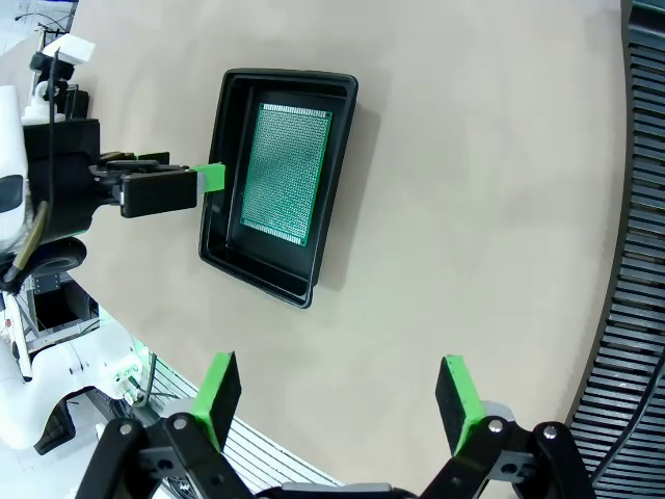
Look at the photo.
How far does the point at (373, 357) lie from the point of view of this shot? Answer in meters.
0.319 meters.

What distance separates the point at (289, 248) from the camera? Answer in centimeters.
34.1 centimeters.

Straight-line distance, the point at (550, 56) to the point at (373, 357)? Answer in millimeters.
285 millimeters.

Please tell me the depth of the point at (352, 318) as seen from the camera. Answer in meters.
0.323 meters.

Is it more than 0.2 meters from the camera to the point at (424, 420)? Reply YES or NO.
YES.

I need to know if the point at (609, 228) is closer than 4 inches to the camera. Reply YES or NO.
NO.

